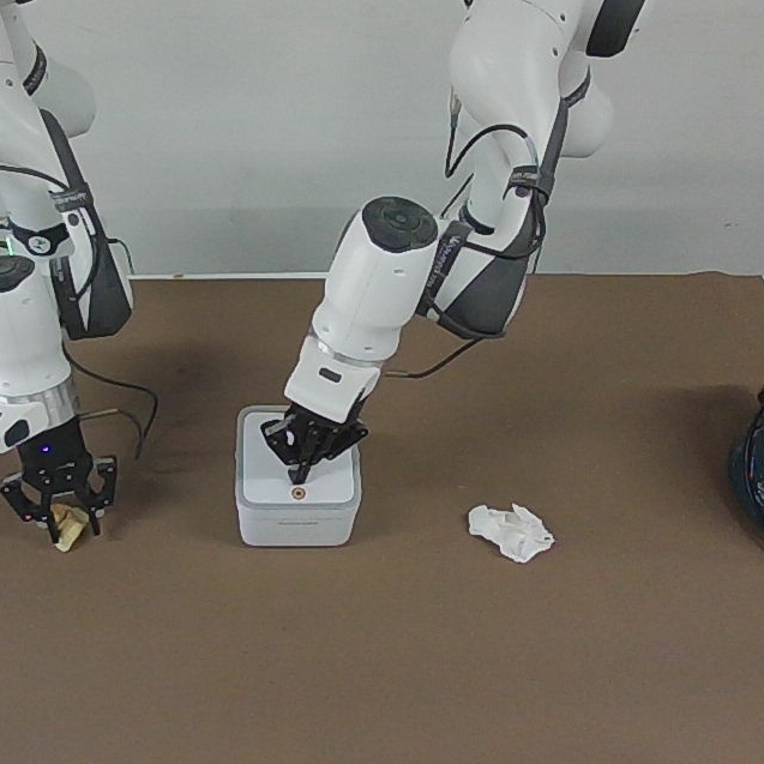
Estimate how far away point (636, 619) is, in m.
0.905
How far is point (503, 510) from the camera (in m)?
0.969
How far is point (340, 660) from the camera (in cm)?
87.3
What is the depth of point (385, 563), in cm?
94.5
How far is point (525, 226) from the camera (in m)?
0.711
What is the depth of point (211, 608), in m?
0.904
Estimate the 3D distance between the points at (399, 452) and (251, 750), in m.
0.444
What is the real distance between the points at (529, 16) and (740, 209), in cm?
163.1
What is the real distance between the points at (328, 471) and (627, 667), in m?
0.423
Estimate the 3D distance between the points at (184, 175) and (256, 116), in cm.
23.9
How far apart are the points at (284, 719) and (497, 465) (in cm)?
45.5
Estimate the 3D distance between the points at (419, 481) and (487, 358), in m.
0.258
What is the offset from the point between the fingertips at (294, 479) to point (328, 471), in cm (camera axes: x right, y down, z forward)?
4.0, -0.9, -0.2
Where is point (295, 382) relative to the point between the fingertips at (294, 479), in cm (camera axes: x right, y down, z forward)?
-0.3, -10.6, -19.3
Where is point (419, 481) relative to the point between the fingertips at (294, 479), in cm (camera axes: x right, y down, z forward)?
17.6, 1.5, 13.7
